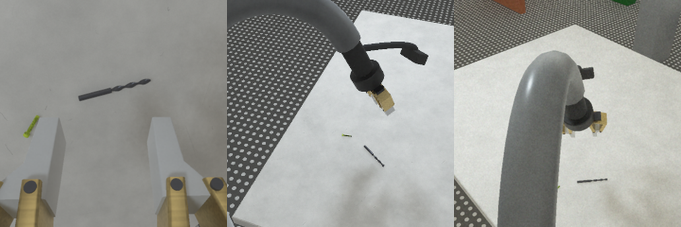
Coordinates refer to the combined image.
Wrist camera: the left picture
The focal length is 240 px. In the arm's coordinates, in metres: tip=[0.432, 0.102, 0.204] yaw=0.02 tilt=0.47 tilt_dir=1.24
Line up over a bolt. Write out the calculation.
Bolt: at (32, 125)
Spot straight below the gripper: (85, 59)
Offset right in the picture ≈ -0.058 m
Offset up in the picture ≈ -0.067 m
Picture right, in the arm's axes = (cos(yaw), sin(yaw)) = (cos(0.02), sin(0.02)) = (1.000, 0.020)
Picture up, in the arm's axes = (-sin(yaw), cos(yaw)) = (-0.020, 1.000)
Move = offset right × picture right + offset up × picture up = -0.058 × (1.000, 0.020) + (-0.067) × (-0.020, 1.000) = (-0.057, -0.068) m
New position = tip + move = (0.432, 0.102) + (-0.057, -0.068) = (0.375, 0.034) m
Length of the move = √((-0.057)² + (-0.068)²) = 0.089 m
Lined up already (within 0.02 m)? 0.089 ≥ 0.02, so no
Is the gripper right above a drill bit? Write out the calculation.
Drill bit: at (110, 90)
Spot straight below the gripper: (85, 59)
Offset right in the picture ≈ 0.023 m
Offset up in the picture ≈ -0.032 m
Picture right, in the arm's axes = (cos(yaw), sin(yaw)) = (cos(0.02), sin(0.02)) = (1.000, 0.020)
Picture up, in the arm's axes = (-sin(yaw), cos(yaw)) = (-0.020, 1.000)
Move = offset right × picture right + offset up × picture up = 0.023 × (1.000, 0.020) + (-0.032) × (-0.020, 1.000) = (0.024, -0.032) m
New position = tip + move = (0.432, 0.102) + (0.024, -0.032) = (0.456, 0.070) m
Length of the move = √(0.024² + (-0.032)²) = 0.040 m
Lined up (within 0.02 m)? 0.040 ≥ 0.02, so no
